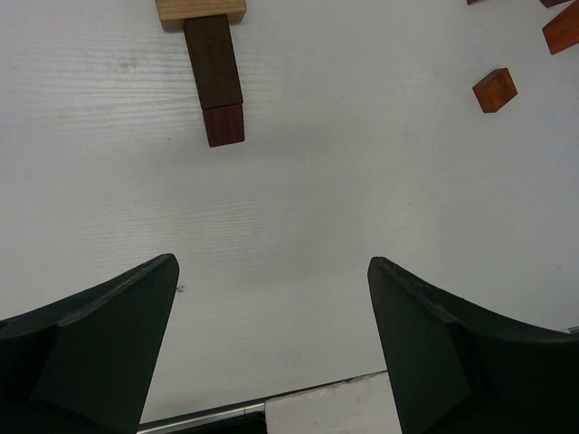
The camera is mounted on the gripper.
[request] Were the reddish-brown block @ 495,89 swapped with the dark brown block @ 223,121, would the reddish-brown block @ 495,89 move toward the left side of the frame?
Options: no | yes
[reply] yes
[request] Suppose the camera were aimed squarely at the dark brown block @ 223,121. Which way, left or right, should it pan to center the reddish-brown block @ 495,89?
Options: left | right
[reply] right
